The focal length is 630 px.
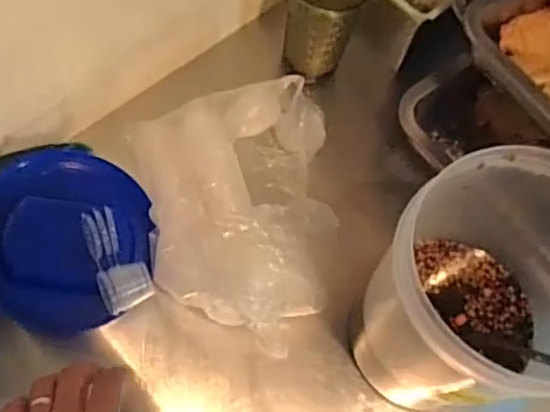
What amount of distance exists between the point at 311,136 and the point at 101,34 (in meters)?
0.222

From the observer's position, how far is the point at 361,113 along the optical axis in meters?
0.731

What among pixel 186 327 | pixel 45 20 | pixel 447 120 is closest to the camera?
pixel 45 20

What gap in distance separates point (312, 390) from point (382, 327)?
0.089 meters

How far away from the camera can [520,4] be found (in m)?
0.620

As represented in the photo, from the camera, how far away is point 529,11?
2.055ft

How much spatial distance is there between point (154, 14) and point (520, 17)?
342mm

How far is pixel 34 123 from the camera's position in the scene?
1.920 feet

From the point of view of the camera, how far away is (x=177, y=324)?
59.6 cm

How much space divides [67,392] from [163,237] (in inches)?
6.96

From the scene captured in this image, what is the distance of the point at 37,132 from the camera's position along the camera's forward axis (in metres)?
0.596

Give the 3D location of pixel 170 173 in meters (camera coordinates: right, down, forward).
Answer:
(-0.100, -0.030, 0.593)

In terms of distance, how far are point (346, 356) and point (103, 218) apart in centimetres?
25.7

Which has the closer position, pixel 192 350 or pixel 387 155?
pixel 192 350

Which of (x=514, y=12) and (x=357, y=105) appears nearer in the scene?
(x=514, y=12)

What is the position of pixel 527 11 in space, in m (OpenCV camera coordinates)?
(0.240, -0.185, 0.627)

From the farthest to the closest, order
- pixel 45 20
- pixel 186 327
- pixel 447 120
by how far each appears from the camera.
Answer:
pixel 447 120 > pixel 186 327 > pixel 45 20

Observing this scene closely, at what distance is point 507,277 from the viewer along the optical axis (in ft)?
1.824

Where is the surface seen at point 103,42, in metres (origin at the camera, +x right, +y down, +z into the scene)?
(-0.160, -0.152, 0.582)

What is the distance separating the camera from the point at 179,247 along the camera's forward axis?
21.93 inches

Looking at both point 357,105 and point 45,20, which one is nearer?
point 45,20

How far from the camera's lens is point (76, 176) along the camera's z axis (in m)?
0.570

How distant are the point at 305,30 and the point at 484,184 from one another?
231mm
